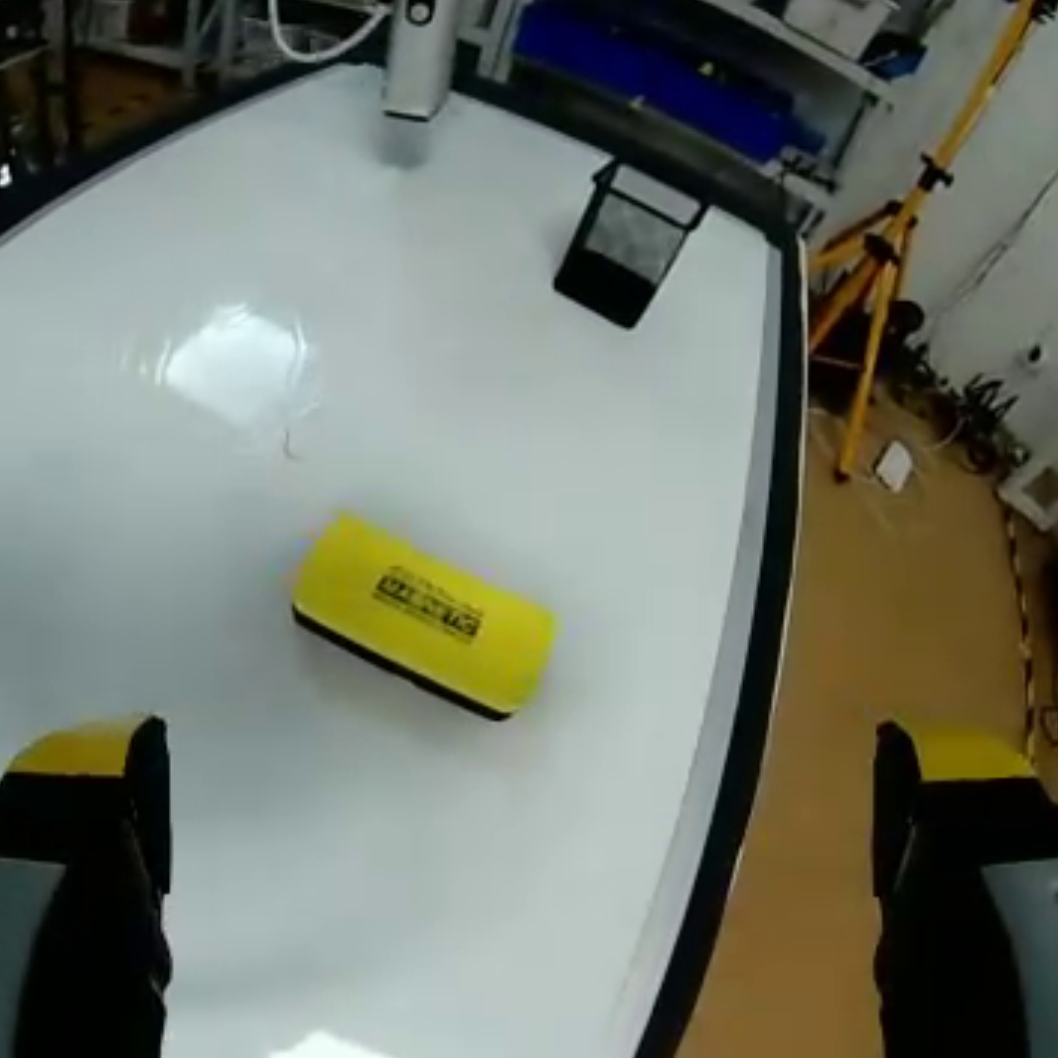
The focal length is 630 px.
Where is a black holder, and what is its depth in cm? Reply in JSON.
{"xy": [630, 236], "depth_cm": 42.1}
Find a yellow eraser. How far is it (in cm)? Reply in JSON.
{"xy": [403, 609], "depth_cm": 25.2}
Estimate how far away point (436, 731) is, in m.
0.248
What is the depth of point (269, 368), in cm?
34.1
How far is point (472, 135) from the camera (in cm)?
60.3
